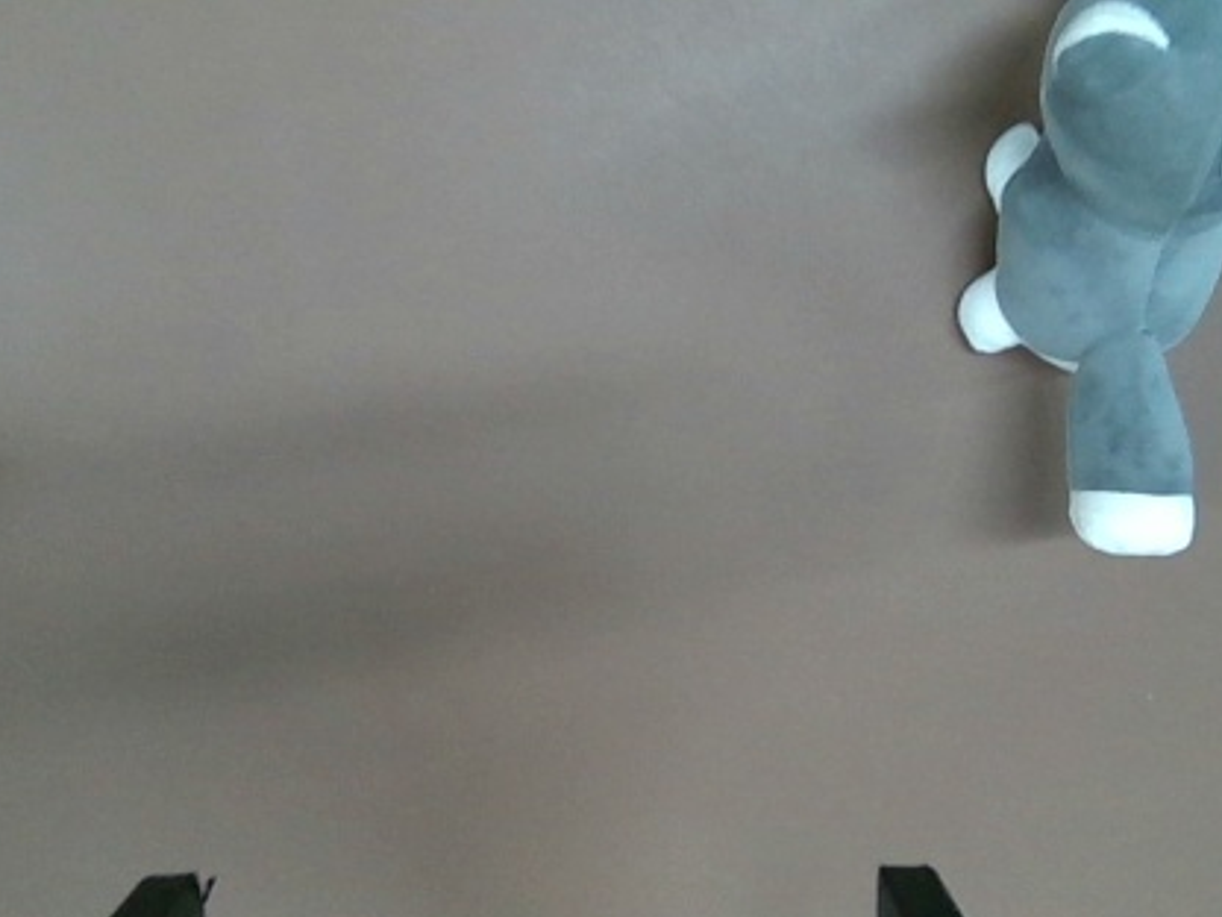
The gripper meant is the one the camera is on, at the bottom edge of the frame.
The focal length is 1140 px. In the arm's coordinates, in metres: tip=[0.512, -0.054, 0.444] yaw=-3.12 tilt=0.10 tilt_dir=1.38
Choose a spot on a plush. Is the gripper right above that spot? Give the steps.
Plush: pixel (1214, 54)
Where the gripper would land: (607, 402)
Gap right in the image ≈ 0.230 m
Gap up in the image ≈ 0.152 m
Image right, in the arm's axes = (cos(yaw), sin(yaw)) = (cos(-3.12), sin(-3.12)) = (-1.000, -0.022)
Image up, in the arm's axes = (-sin(yaw), cos(yaw)) = (0.022, -1.000)
Move = gap right * image right + gap up * image up = 0.230 * (-1.000, -0.022) + 0.152 * (0.022, -1.000) = (-0.227, -0.157) m
Target = tip + move = (0.512, -0.054) + (-0.227, -0.157) = (0.285, -0.211) m
Length of the move = sqrt((-0.227)^2 + (-0.157)^2) = 0.276 m
Lined up (within 0.02 m)? 0.276 >= 0.02, so no
